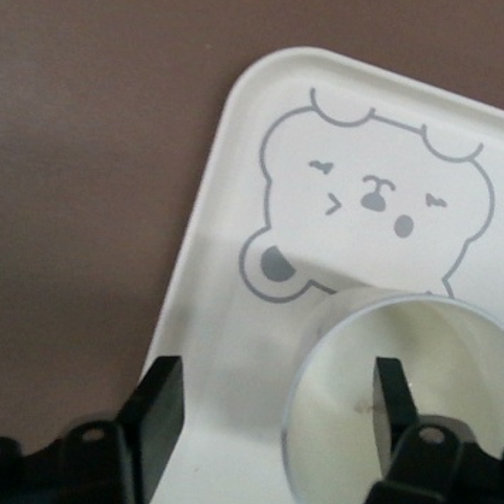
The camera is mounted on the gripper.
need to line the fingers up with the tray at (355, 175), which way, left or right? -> right
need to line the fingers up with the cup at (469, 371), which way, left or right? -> right
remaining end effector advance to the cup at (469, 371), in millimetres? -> 27
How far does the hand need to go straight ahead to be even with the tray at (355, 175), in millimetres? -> 71
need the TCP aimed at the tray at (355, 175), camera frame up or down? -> up
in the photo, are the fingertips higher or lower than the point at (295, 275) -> lower
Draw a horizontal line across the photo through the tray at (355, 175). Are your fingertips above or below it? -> below
